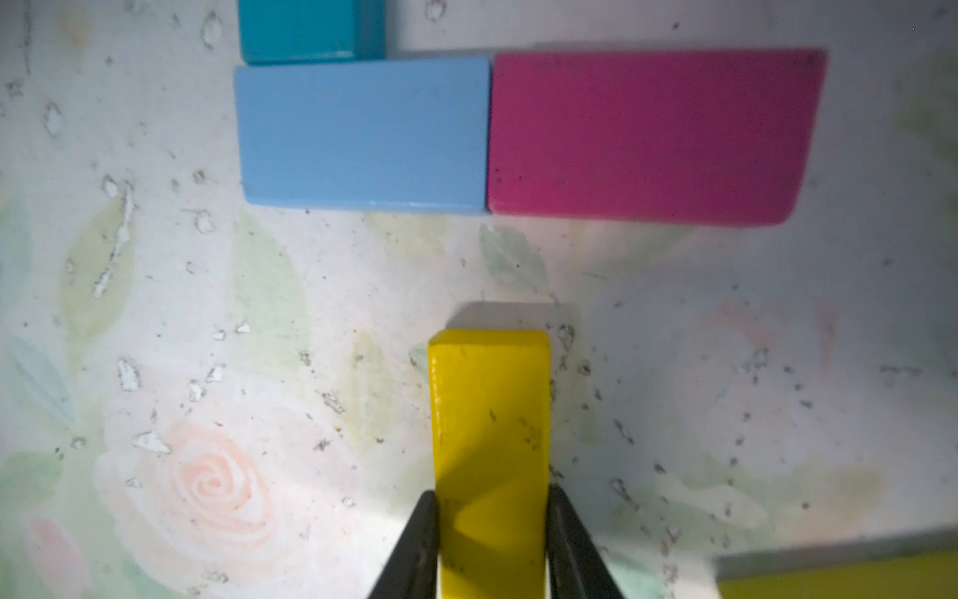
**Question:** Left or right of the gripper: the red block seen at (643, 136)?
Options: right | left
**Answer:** right

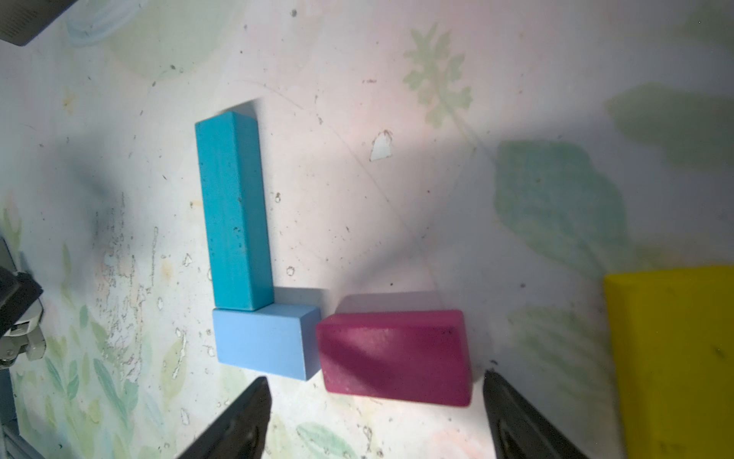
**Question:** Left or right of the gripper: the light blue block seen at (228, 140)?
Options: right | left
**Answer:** left

